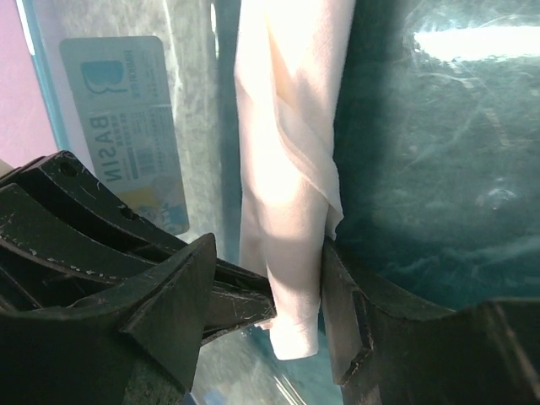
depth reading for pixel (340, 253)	4.6 inches
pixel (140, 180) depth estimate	7.8 inches
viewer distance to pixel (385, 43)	4.1 inches
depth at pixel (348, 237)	5.5 inches
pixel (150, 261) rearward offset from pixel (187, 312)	1.6 inches
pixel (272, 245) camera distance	5.3 inches
